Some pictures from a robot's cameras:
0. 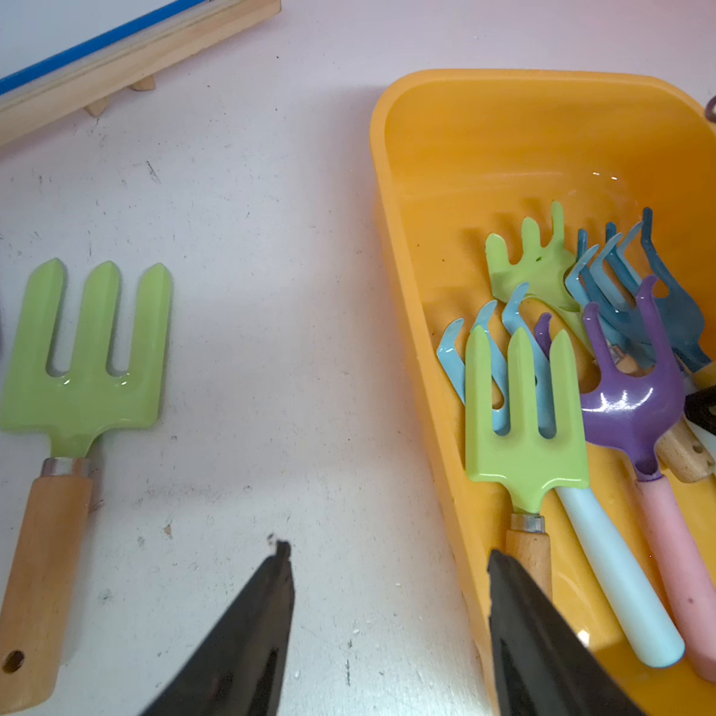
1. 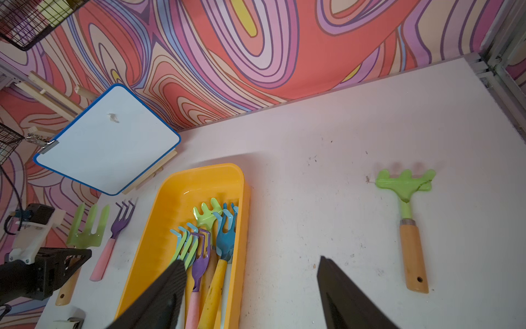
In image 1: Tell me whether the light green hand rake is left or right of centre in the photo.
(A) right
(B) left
(A)
